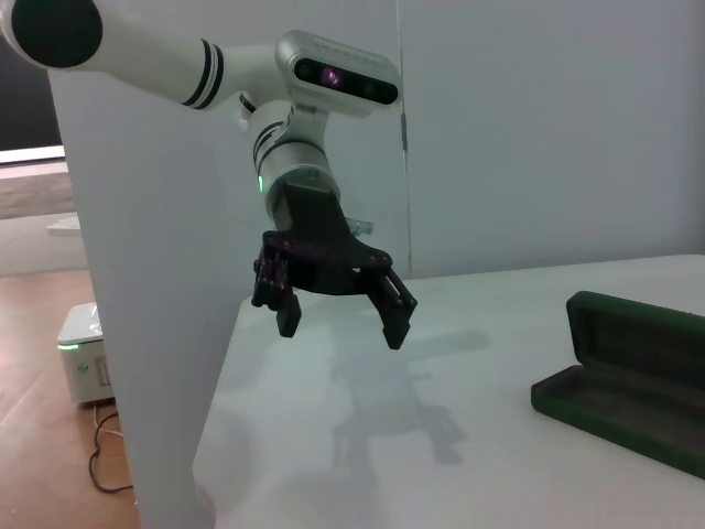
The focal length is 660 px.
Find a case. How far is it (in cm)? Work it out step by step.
Pixel: (633, 376)
Edge pixels: (614, 442), (669, 308)
Size in pixels = √((669 - 614)² + (442 - 308)²) = 145 px
Actual size ≈ 11.1 cm
Distance from the camera = focal length × actual size / size in pixels = 660 × 11.1 / 145 = 50.5 cm
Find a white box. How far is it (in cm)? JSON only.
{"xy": [87, 353], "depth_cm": 198.7}
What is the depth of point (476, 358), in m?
0.599
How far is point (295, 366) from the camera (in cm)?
59.2
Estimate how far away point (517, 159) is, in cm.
80.6
